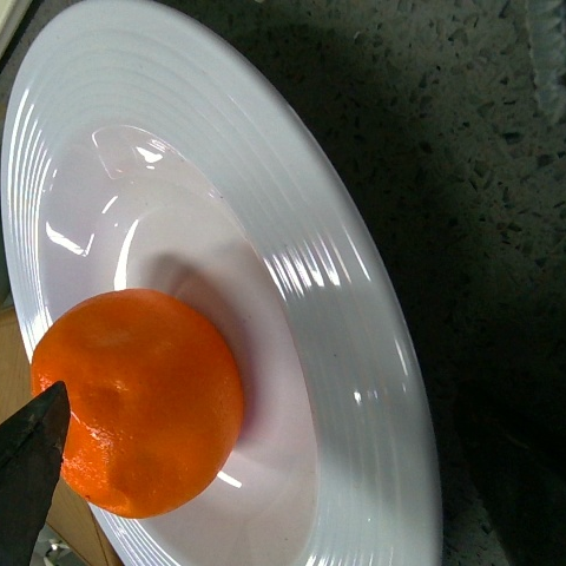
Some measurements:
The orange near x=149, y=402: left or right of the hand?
Left.
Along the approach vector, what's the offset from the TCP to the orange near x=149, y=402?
~2.1 centimeters.
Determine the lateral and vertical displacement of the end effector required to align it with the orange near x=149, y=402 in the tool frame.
2.6 centimeters to the left, then 2.3 centimeters down.
